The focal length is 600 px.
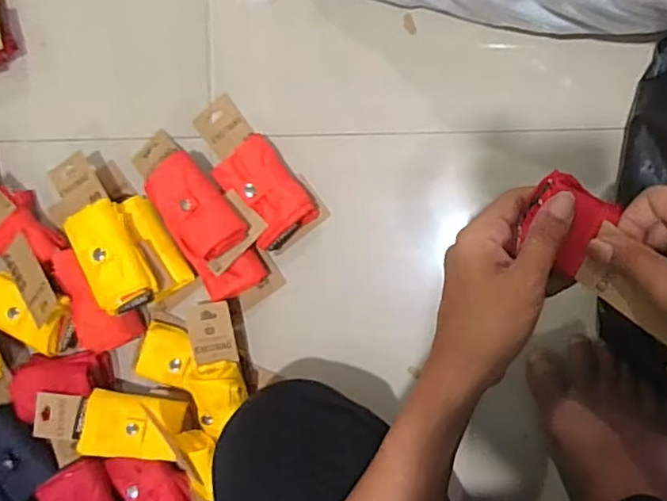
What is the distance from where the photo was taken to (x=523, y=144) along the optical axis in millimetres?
530

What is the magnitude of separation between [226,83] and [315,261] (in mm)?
197

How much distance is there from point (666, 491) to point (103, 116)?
645 mm

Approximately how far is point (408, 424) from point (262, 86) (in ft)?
1.227

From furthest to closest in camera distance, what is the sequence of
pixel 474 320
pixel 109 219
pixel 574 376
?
pixel 109 219
pixel 574 376
pixel 474 320

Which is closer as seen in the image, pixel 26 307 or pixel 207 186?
pixel 207 186

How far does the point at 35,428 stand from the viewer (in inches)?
24.35

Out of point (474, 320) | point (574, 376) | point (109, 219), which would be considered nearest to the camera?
point (474, 320)

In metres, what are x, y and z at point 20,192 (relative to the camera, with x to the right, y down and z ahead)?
(-0.325, -0.061, 0.657)

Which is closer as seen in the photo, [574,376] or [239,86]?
[574,376]

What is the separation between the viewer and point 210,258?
0.558 m

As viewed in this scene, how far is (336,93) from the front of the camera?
591 millimetres

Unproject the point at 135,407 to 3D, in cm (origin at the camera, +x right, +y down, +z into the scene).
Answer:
(-19.0, 15.2, 59.6)

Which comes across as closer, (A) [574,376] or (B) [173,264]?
(A) [574,376]

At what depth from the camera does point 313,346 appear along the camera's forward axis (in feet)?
1.981

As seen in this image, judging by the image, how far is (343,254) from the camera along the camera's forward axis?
1.960ft

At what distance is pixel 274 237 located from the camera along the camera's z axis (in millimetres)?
576

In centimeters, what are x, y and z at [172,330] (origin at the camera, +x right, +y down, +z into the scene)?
(-15.9, 8.0, 61.0)

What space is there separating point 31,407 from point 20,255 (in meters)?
0.154

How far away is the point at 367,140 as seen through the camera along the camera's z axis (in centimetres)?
58.4

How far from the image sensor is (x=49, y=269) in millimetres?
606

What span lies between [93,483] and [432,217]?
420 millimetres

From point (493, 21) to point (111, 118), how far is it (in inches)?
15.45
